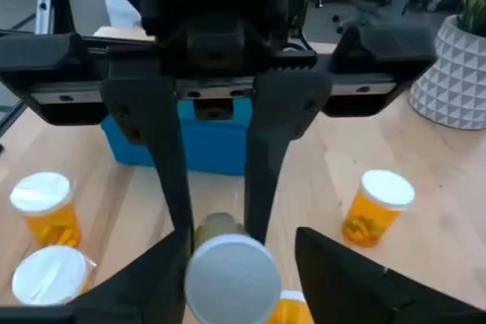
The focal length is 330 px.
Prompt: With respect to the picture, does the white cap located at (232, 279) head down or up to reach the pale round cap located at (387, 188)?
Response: Up.

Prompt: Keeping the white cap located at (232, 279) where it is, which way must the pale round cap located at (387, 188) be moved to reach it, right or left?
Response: Left.

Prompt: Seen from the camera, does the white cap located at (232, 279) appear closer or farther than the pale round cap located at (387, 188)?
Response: Closer.

